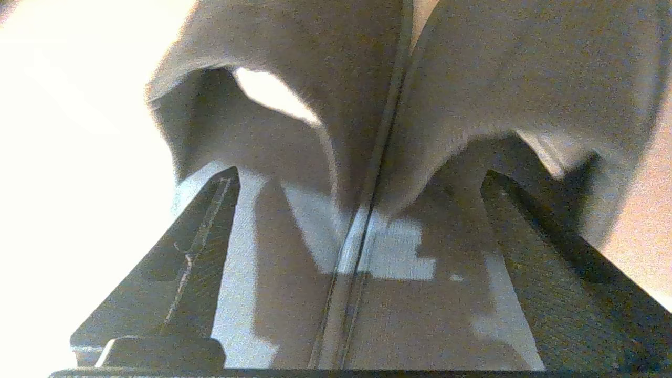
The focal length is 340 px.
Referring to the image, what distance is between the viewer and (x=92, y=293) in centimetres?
20.6

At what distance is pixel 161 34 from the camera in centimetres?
16.8

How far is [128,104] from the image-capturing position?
6.56 inches

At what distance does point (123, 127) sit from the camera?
16.5cm
